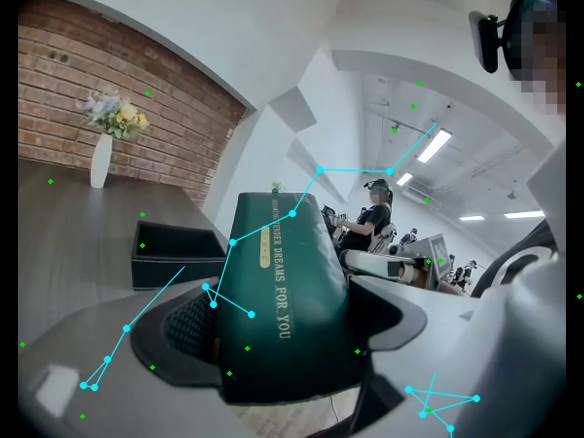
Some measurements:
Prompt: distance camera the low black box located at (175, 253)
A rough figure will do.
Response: roughly 13 inches

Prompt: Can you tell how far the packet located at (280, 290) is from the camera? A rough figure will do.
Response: roughly 4 inches

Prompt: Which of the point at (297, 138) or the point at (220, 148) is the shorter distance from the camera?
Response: the point at (220, 148)

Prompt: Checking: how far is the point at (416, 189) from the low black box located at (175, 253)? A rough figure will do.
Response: roughly 222 inches

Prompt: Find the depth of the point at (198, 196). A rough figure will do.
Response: roughly 35 inches

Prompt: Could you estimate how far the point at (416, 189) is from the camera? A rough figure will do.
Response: roughly 152 inches

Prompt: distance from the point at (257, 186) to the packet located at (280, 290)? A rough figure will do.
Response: roughly 41 inches

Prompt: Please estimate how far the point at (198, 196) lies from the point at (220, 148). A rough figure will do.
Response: roughly 14 inches

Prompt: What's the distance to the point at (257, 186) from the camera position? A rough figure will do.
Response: roughly 42 inches

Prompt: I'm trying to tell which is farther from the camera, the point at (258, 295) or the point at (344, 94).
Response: the point at (344, 94)

